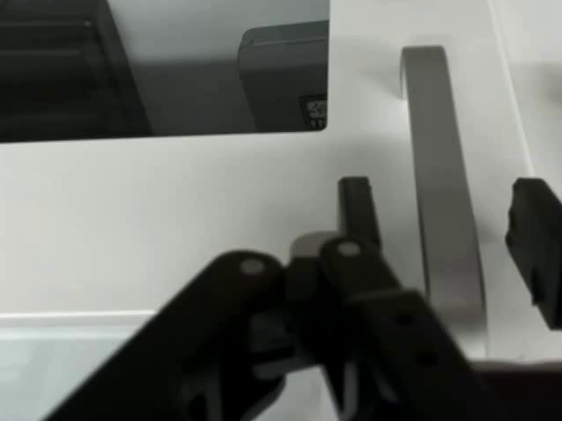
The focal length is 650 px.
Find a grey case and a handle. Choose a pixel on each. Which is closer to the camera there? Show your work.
Grey case: pixel (283, 50), depth ≈ 43.3 cm
Handle: pixel (448, 232), depth ≈ 16.6 cm
Depths: 16.6 < 43.3
Closer to the camera: handle
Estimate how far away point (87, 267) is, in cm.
18.9
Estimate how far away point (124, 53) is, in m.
0.466
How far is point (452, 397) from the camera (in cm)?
7.9
